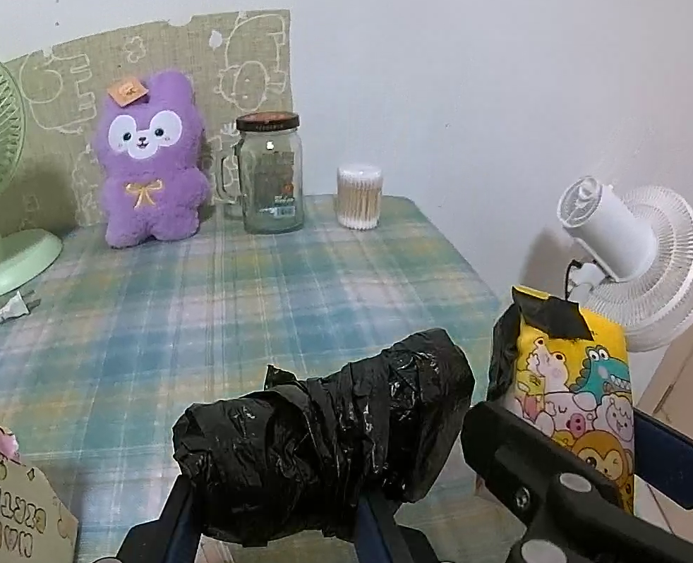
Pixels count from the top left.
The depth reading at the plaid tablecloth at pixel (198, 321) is 36.3 cm.
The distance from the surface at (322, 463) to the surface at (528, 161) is 71.2 cm.
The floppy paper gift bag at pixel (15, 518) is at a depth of 12.3 cm.
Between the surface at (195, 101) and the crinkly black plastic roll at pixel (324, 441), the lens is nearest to the crinkly black plastic roll at pixel (324, 441).
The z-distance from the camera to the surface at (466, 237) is 72.9 cm.
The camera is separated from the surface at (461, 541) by 20.3 cm.
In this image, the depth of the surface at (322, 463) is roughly 10.0 cm.
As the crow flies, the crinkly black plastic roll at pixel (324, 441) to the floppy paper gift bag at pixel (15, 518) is 14.7 cm.
